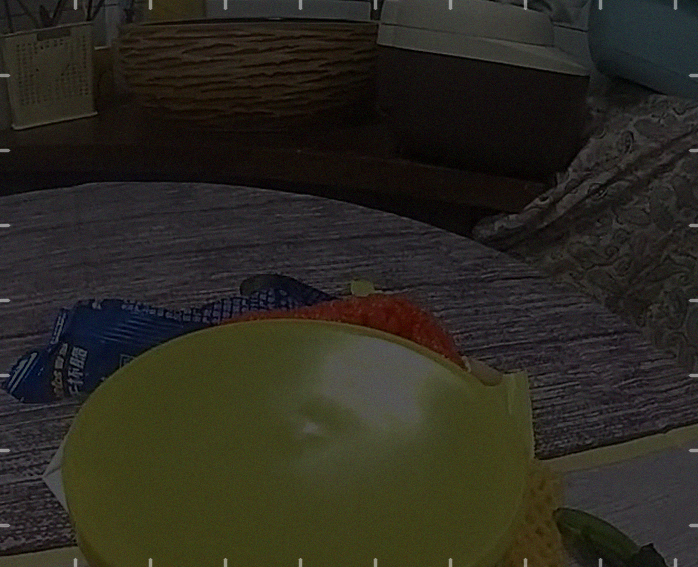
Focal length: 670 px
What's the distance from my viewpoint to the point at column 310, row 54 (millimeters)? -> About 761 mm.
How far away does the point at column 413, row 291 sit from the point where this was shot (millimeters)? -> About 399 mm.
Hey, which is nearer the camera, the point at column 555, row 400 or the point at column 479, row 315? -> The point at column 555, row 400.
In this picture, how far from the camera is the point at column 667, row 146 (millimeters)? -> About 652 mm.
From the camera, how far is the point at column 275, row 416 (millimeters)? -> About 99 mm.
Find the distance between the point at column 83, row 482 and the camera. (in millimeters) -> About 83 mm.
